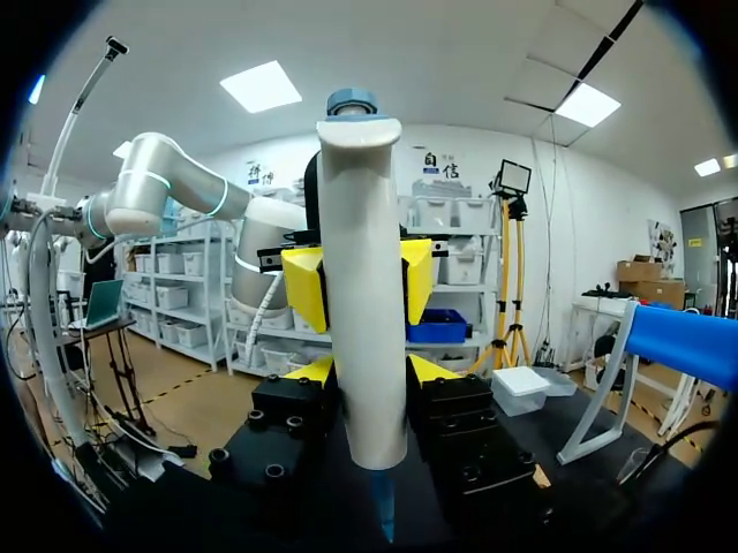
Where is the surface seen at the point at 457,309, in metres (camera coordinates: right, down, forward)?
(0.798, 0.388, 2.220)

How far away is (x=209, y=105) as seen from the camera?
1586 mm

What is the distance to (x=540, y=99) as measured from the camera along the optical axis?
4.702 ft

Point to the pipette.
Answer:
(363, 288)

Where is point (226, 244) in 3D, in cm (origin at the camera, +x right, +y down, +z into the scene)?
(-154.3, -25.3, 221.0)

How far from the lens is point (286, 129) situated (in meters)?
2.340

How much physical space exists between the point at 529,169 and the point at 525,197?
85.1 cm

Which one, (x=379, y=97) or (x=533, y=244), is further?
(x=533, y=244)

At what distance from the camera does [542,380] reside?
0.410 meters

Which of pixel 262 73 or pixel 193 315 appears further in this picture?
pixel 193 315

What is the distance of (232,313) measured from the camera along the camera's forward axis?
6.259 ft

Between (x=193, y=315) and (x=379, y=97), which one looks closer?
(x=379, y=97)

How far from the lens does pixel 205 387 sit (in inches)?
61.88

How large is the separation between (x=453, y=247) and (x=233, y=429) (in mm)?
1979

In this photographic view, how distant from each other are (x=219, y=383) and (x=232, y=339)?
50.7 cm

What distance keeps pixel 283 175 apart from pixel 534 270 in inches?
113.11

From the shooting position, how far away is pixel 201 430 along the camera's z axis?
101.8 cm

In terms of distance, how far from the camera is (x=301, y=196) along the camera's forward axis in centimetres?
185.2
